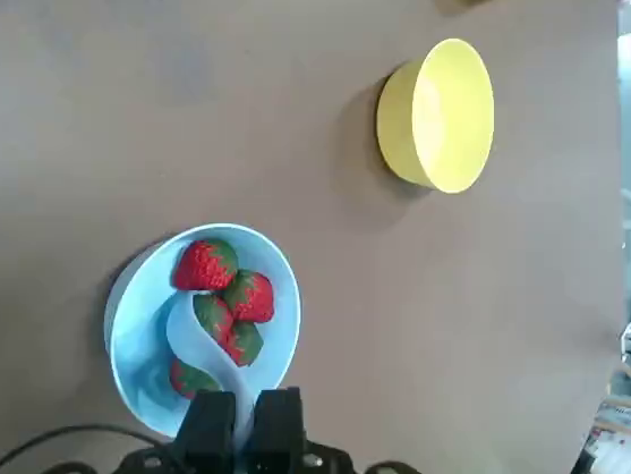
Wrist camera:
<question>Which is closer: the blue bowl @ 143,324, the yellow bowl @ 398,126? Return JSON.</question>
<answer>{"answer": "blue bowl"}</answer>
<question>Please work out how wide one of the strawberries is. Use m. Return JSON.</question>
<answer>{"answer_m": 0.035}</answer>
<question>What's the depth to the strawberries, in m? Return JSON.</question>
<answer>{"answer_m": 0.243}</answer>
